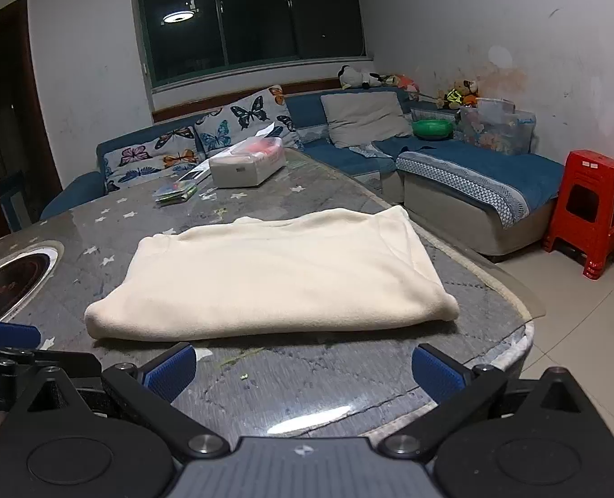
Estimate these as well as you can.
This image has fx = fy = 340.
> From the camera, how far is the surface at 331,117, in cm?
217.7
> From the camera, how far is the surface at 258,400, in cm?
17.7
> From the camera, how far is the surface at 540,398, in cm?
6.1
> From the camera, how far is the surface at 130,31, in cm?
165.2
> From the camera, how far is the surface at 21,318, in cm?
27.2
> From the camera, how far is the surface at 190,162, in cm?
191.0
